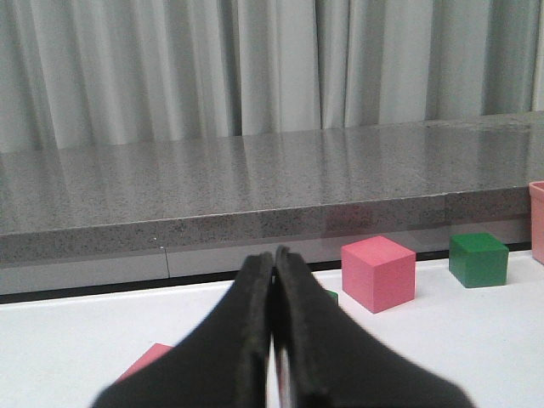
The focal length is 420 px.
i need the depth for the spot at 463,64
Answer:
117.7 centimeters
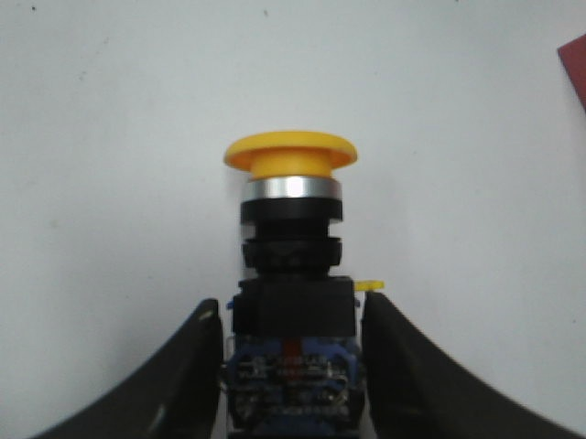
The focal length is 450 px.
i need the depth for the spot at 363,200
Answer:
15.6 centimeters
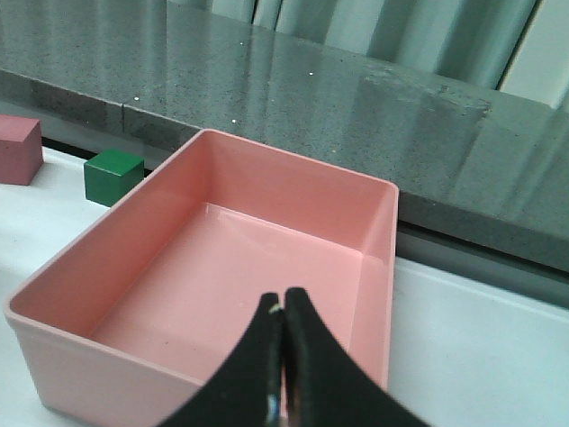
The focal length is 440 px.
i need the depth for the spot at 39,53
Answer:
61.0 centimeters
